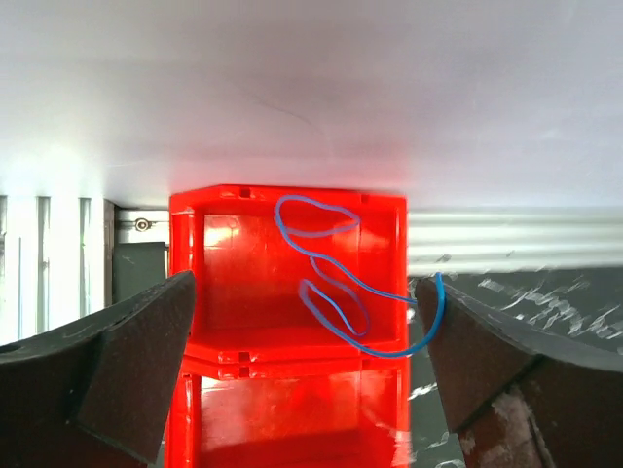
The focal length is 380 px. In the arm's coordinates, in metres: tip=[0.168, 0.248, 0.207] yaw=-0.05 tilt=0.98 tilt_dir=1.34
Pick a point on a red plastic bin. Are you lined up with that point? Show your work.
Red plastic bin: pixel (251, 317)
Going straight down, the gripper lands at: (252, 278)
Gap right in the image ≈ 0.000 m
Gap up in the image ≈ -0.034 m
Image right, in the arm's axes = (cos(yaw), sin(yaw)) = (cos(-0.05), sin(-0.05)) = (0.999, -0.050)
Image up, in the arm's axes = (-sin(yaw), cos(yaw)) = (0.050, 0.999)
Move = gap right × image right + gap up × image up = 0.000 × (0.999, -0.050) + (-0.034) × (0.050, 0.999) = (-0.002, -0.034) m
New position = tip + move = (0.168, 0.248) + (-0.002, -0.034) = (0.166, 0.214) m
Distance to move = √((-0.002)² + (-0.034)²) = 0.034 m
Lined up (within 0.02 m)? 0.034 ≥ 0.02, so no
